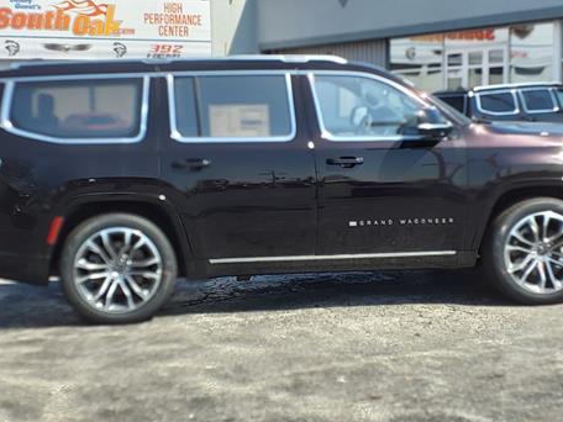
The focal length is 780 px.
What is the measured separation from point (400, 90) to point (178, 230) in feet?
6.27

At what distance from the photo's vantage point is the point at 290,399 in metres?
4.05

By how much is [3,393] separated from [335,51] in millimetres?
26974

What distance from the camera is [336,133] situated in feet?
18.3

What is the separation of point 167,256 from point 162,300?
1.05 feet

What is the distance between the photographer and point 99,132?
216 inches

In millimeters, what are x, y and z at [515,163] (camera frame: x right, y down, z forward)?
(1683, -342, 5580)

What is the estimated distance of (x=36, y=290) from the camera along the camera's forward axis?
6728 mm

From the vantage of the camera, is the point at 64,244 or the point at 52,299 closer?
the point at 64,244

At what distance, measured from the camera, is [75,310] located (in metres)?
5.53

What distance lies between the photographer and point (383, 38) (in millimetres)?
27263

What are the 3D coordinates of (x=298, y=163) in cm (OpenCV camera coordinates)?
(12, -34, 548)

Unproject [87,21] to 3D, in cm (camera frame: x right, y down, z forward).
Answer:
(-797, -777, 3179)

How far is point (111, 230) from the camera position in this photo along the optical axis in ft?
17.8

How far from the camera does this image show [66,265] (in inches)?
214

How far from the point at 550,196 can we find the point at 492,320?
3.64ft

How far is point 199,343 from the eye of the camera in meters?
5.06

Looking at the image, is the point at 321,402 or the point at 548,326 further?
the point at 548,326

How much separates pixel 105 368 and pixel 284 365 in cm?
107

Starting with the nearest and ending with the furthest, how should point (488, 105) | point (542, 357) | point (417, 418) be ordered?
1. point (417, 418)
2. point (542, 357)
3. point (488, 105)

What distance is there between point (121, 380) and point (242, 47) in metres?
30.5

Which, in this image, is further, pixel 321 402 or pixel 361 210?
pixel 361 210

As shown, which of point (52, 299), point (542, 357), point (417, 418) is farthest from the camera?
point (52, 299)
